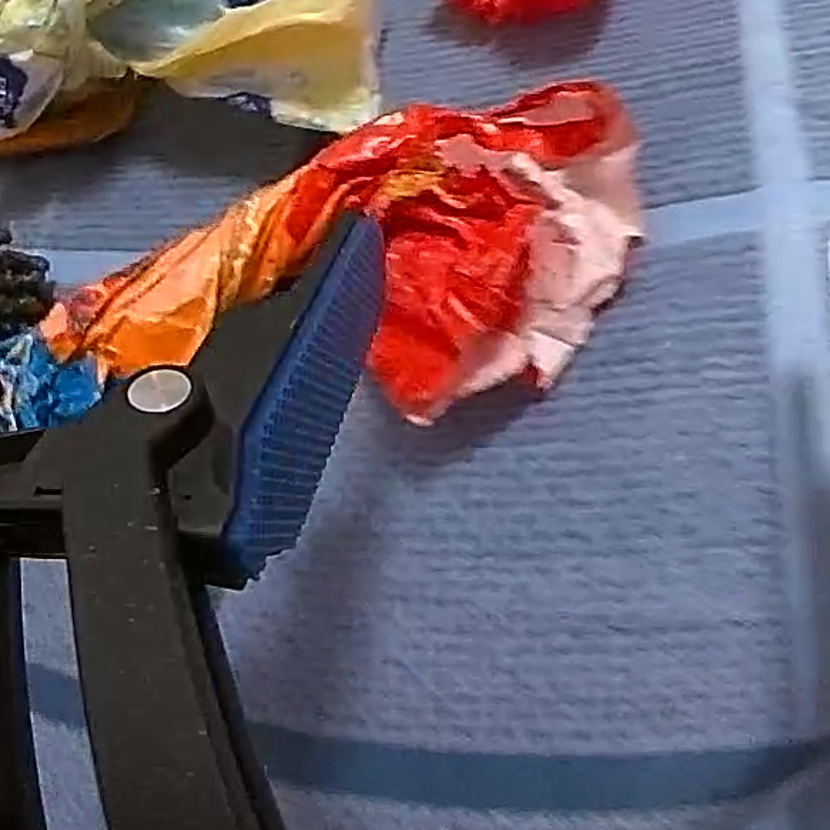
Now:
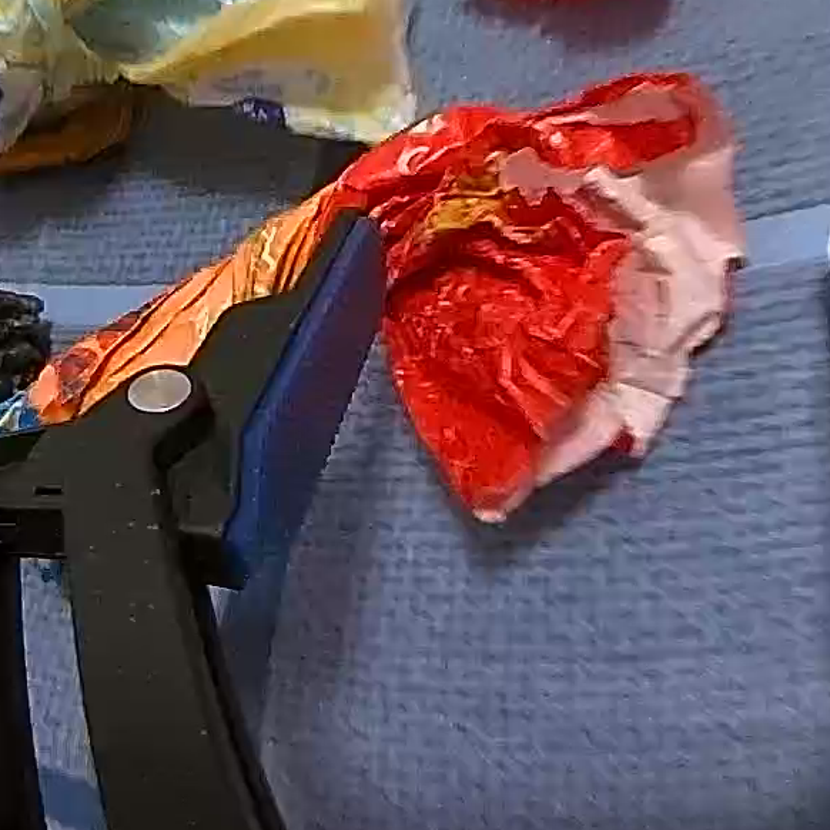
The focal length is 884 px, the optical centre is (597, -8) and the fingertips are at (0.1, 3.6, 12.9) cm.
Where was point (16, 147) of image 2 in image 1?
[32, 128]
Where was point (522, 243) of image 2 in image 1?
[458, 208]
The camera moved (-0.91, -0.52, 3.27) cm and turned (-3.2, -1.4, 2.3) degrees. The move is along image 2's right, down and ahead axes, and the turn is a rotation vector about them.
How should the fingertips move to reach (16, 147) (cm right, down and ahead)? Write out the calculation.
Same point in image 1: (32, 128)
Lens distortion: significant, but it mostly cancels in the depth
Without the rotation = (32, 128) rotated by (3.2, 1.4, -2.3) degrees = (71, 98)
Disparity in x = 71 - 16 = 55 px
Pixels from centre = 71 - 597 = -526 px
Depth = (focal length * move right - pixels from centre * move ahead) / disparity = (884 * (-0.91) - (-526) * 3.27) / 55 = (-804.44 - (-1720.02)) / 55 = 915.58 / 55 = 16.6 cm
Right of the camera: about -13.1 cm
Down from the camera: about 3.5 cm
Offset = (right, down, depth) - fingertips = (-13.1, 3.5, 16.6) - (0.1, 3.6, 12.9) = (-13.2, -0.1, 3.7) cm
Between the fingers? no
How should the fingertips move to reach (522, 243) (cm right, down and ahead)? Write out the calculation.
Same point in image 1: (458, 208)
Lens distortion: small
Without the rotation = (458, 208) rotated by (3.2, 1.4, -2.3) degrees = (489, 161)
Disparity in y = 161 - 243 = -82 px
Pixels from centre = 161 - (-8) = 169 px
Depth = (focal length * move down - pixels from centre * move ahead) / disparity = (884 * (-0.52) - 169 * 3.27) / (-82) = (-459.68 - 552.63) / (-82) = -1012.31 / (-82) = 12.3 cm
Right of the camera = (x - centre x) * depth / focal length = (522 - 597) * 12.3 / 884 = -1.0 cm
Down from the camera = (y - centre y) * depth / focal length = (243 - (-8)) * 12.3 / 884 = 3.5 cm
Offset = (right, down, depth) - fingertips = (-1.0, 3.5, 12.3) - (0.1, 3.6, 12.9) = (-1.1, -0.1, -0.6) cm
Between the fingers? yes
